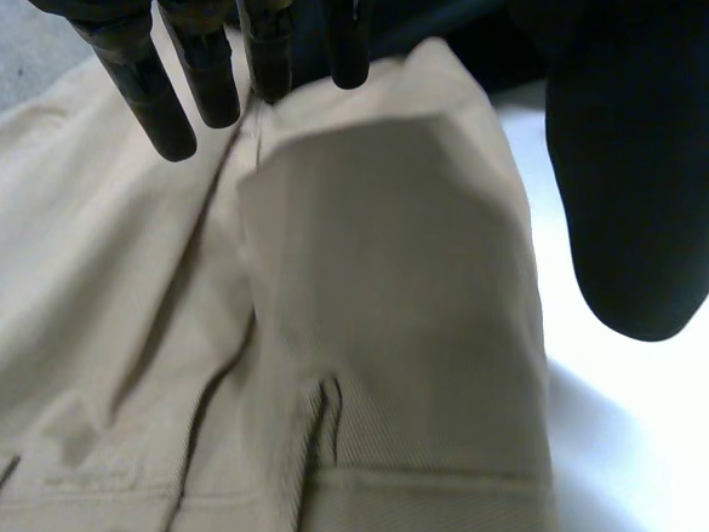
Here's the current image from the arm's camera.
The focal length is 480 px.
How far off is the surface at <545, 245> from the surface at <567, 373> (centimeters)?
~9.2 centimeters
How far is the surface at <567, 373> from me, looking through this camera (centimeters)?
Close to 25.1 centimeters.
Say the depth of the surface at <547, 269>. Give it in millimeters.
Around 295 millimeters.
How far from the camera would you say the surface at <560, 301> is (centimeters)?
Close to 27.9 centimeters.
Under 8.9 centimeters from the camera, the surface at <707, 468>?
No
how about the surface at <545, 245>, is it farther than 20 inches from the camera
No
